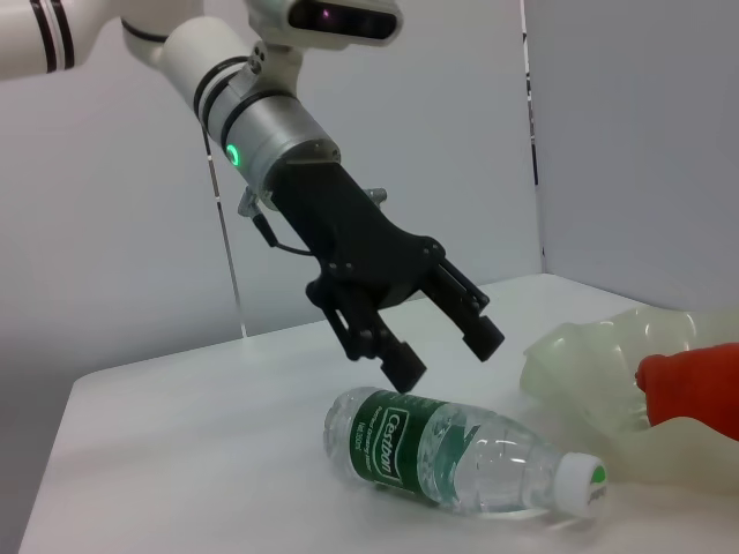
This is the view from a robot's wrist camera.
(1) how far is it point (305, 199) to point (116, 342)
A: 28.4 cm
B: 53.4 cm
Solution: B
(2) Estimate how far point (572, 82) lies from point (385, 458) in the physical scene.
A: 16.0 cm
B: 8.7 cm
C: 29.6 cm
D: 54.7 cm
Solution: D
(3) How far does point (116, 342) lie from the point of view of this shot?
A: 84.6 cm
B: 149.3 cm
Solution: A
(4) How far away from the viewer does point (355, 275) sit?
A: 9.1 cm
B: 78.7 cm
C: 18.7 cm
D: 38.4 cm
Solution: D
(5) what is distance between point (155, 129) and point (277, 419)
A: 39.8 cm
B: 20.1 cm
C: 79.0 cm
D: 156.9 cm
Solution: A
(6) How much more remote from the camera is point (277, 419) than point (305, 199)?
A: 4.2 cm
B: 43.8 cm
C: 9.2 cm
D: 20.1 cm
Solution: D
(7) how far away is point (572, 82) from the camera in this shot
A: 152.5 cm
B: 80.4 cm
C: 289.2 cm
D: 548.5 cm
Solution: B
